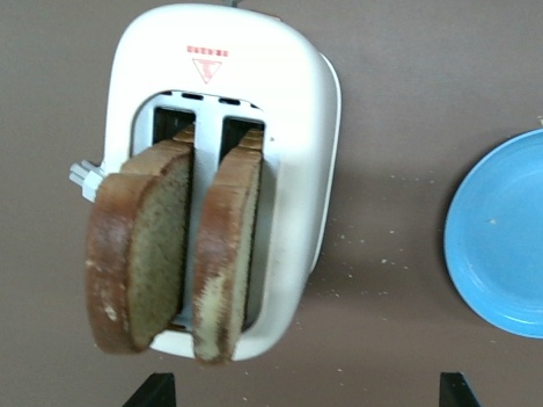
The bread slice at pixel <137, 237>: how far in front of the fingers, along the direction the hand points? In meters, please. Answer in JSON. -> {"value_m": 0.048}
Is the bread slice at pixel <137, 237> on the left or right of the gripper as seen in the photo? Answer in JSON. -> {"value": "left"}
